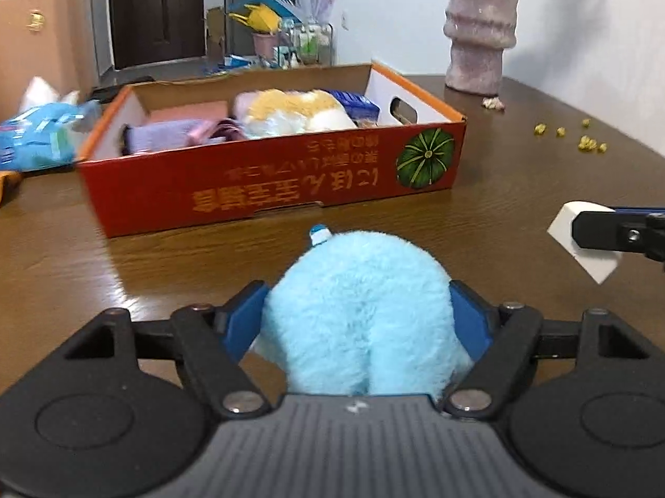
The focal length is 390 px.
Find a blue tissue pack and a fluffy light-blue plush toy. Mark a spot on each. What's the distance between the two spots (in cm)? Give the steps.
Blue tissue pack: pixel (32, 137), depth ≈ 33.4 cm
Fluffy light-blue plush toy: pixel (361, 309), depth ≈ 12.3 cm
Difference in the image plane ≈ 39.6 cm
Depth difference = 33.4 - 12.3 = 21.1 cm
Total distance = sqrt(difference in the image plane^2 + depth difference^2) = sqrt(39.6^2 + 21.1^2) = 44.9 cm
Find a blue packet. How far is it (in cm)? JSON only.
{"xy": [355, 103], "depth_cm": 47.8}
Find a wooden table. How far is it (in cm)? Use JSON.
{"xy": [543, 168], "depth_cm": 42.7}
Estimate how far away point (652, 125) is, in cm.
53.2
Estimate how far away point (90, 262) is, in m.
0.246
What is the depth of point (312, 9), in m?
2.369
